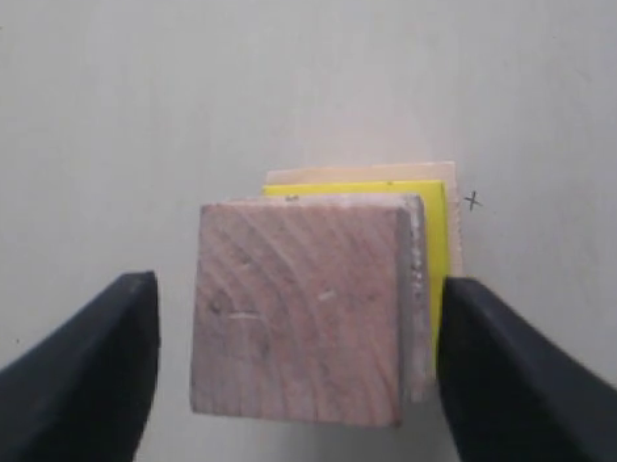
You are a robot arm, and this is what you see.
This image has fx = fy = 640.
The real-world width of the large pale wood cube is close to 0.04 m.
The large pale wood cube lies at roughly 0.11 m from the camera.
